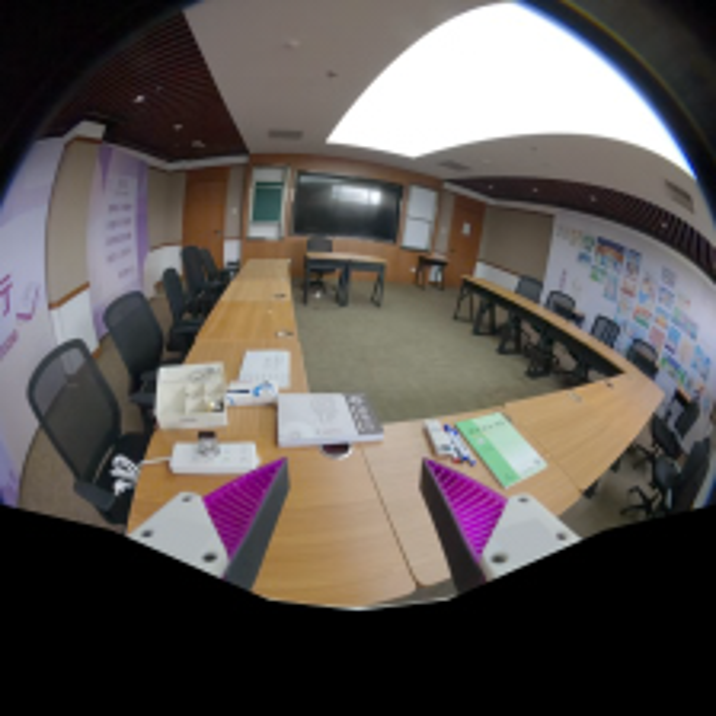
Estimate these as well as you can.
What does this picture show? A fisheye view of a meeting room with wooden tables and black chairs around an open carpeted floor, seen from behind a two-fingered gripper with purple inner pads.
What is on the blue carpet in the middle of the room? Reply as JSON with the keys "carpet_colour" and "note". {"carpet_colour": "greyish green", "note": "The carpet is not blue, and the open area in the middle of it looks empty."}
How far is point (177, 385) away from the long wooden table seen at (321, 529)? 0.57 metres
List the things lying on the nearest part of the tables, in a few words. Open white box, power strip, papers, thick book, green booklet, small packets
